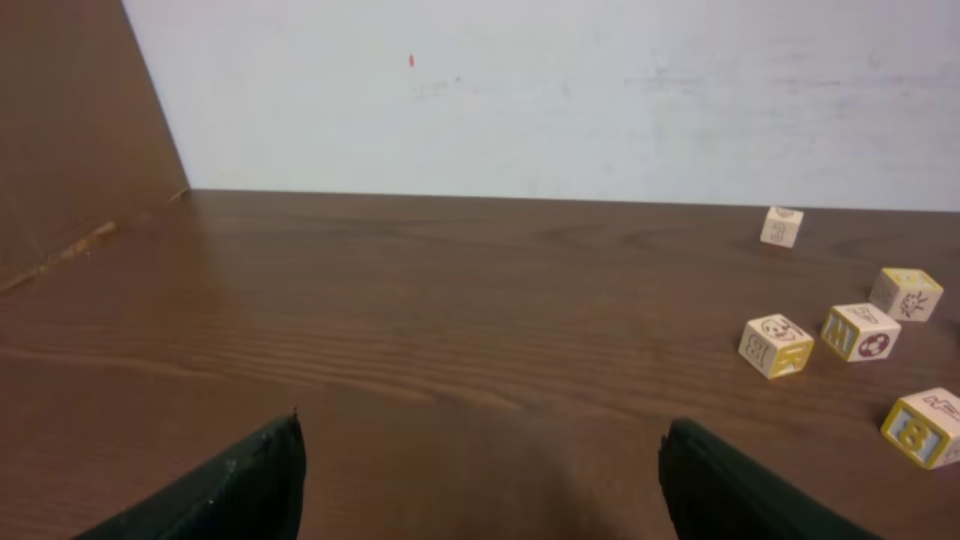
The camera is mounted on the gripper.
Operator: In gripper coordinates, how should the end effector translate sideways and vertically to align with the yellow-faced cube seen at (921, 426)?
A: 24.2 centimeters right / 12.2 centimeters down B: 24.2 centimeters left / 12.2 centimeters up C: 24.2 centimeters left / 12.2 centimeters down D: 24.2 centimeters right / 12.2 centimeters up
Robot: A
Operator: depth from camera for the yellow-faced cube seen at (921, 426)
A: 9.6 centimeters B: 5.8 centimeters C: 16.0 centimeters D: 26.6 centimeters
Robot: D
